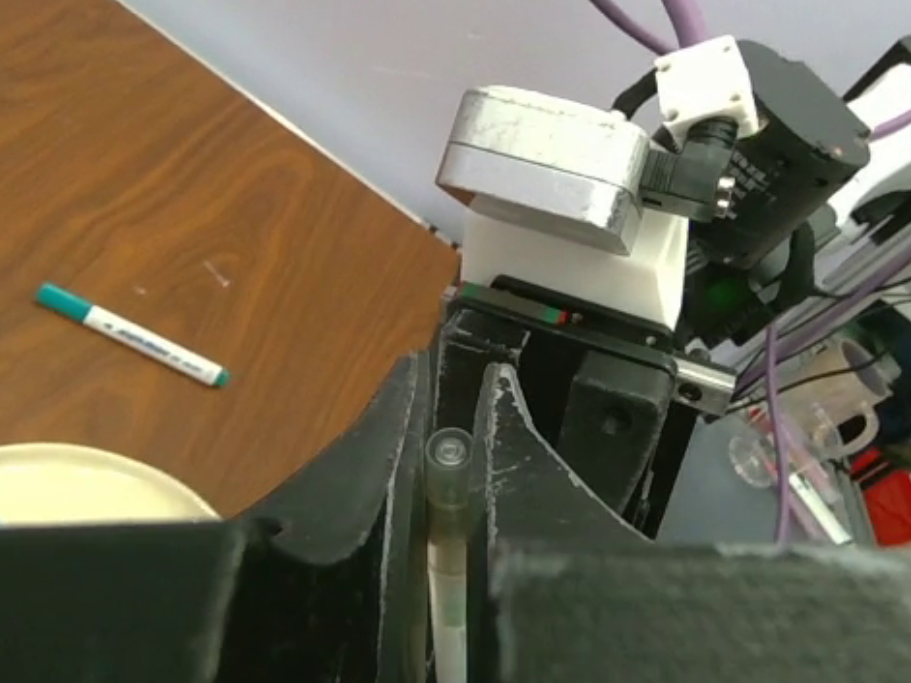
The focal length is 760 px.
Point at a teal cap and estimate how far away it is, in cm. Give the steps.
Pixel: (51, 295)
Endpoints: (39, 290), (85, 313)
Apparent size = √((85 - 39)² + (313 - 290)²) = 51 px
Actual size ≈ 3.0 cm
Depth = focal length × actual size / apparent size = 760 × 3.0 / 51 = 44.7 cm
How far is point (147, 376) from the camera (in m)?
0.464
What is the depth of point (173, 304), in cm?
51.1
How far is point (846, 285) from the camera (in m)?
0.767
